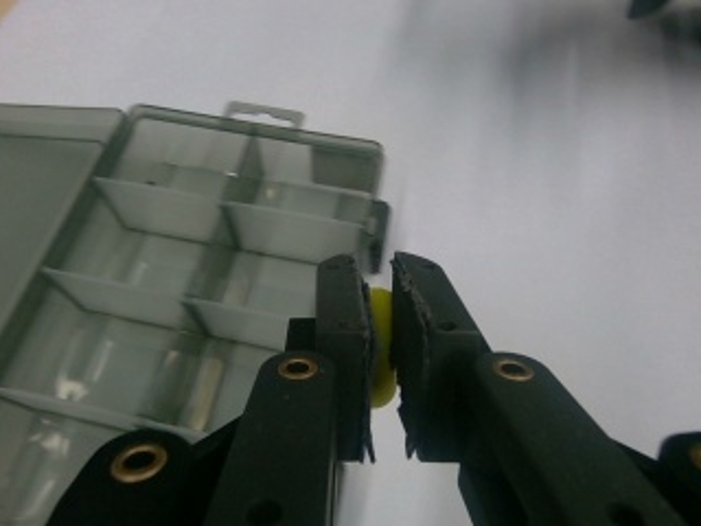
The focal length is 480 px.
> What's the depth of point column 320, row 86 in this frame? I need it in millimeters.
309 millimeters.
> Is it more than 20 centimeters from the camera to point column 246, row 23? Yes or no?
Yes.
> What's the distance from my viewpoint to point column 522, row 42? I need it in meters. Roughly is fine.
0.34 meters.
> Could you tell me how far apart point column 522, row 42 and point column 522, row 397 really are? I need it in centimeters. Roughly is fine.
34 centimeters.
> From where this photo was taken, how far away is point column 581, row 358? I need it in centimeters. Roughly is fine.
23 centimeters.
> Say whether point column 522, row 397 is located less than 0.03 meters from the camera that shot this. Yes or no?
No.
